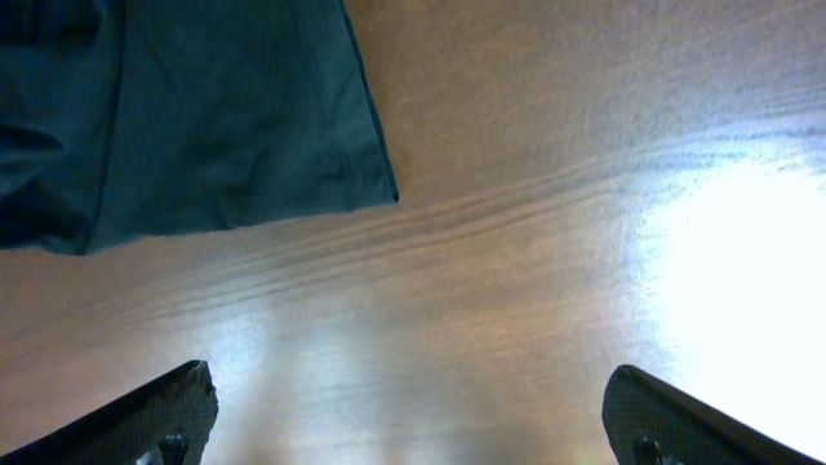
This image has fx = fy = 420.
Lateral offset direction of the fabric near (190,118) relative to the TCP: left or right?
Left, as far as I can tell.

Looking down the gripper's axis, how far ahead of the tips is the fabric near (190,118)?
Approximately 0.203 m.

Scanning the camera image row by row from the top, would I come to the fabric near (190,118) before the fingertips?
Yes.

